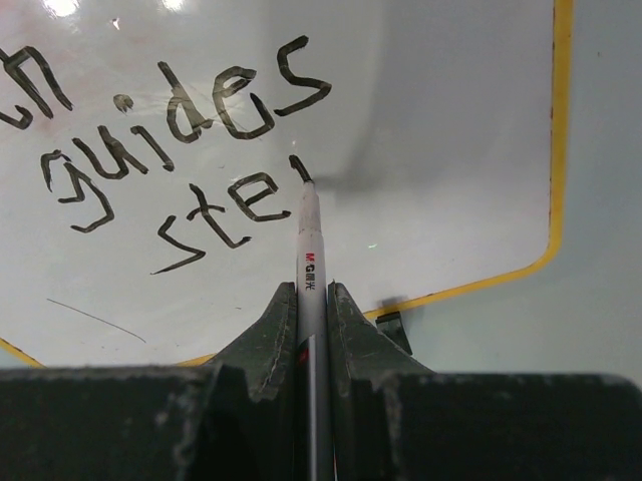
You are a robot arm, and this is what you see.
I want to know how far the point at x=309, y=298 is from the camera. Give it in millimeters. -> The camera is 122 millimeters from the point at x=309, y=298.
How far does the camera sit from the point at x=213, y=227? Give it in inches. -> 7.3 inches.
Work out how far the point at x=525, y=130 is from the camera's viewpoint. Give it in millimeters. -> 164 millimeters from the camera.
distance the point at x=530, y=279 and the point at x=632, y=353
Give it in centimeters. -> About 6.3 centimeters apart.
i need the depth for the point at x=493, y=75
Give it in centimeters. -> Estimated at 14.8 centimeters.
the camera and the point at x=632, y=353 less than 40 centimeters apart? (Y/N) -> Y
